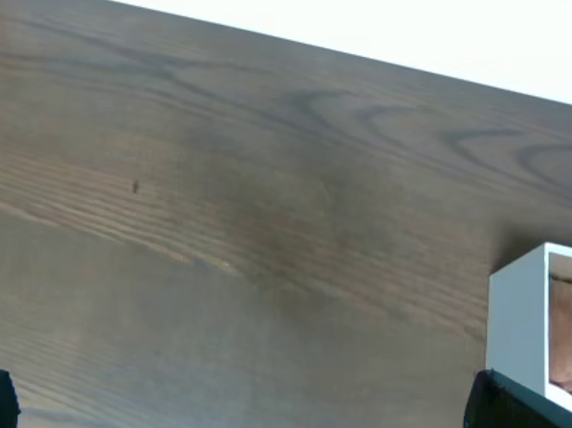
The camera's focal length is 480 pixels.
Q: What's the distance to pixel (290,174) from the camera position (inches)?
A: 23 inches
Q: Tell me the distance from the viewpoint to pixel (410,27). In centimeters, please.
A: 62 centimeters
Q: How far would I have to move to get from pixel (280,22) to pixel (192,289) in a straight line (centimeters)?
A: 39 centimeters
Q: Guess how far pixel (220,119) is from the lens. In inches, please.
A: 24 inches
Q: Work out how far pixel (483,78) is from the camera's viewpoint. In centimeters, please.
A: 67 centimeters
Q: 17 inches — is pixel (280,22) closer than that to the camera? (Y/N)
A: N
